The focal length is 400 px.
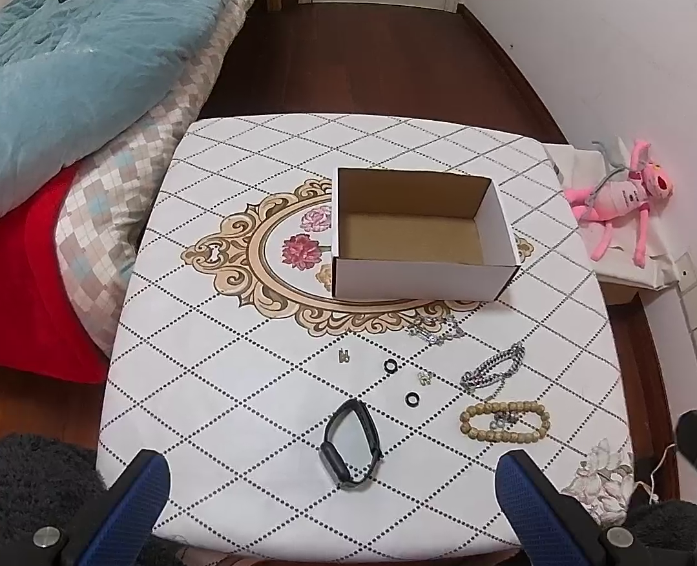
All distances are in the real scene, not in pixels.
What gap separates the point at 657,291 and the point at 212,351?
1.027 m

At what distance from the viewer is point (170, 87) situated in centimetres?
57.5

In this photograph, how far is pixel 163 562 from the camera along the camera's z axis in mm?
229

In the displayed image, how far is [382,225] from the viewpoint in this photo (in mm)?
453

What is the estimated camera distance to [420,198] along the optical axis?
0.445 m

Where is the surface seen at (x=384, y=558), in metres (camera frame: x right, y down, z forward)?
(0.034, 0.234, 0.279)

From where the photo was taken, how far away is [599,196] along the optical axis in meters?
0.828

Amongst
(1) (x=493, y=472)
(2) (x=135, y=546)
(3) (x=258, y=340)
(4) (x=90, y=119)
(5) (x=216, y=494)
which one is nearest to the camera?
(2) (x=135, y=546)

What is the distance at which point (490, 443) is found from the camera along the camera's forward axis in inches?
13.11

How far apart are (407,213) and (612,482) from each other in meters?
0.385

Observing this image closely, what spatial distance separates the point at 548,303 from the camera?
1.366 feet

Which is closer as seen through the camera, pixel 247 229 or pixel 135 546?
pixel 135 546

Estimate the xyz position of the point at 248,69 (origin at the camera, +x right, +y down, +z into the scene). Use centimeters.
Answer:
(-39.8, -90.2, 144.5)

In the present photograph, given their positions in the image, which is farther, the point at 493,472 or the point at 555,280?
the point at 555,280

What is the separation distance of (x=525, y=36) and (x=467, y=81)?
356 millimetres

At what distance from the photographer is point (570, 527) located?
66 millimetres

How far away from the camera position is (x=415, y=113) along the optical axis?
1319mm

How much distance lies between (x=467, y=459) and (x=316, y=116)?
50.0 centimetres

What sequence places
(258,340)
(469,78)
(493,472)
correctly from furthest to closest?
1. (469,78)
2. (258,340)
3. (493,472)

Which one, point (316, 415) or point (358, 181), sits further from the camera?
point (358, 181)

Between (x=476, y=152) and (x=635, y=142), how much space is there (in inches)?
25.17

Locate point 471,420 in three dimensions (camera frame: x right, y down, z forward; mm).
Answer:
(117, 126, 343)

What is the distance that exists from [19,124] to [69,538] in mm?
512
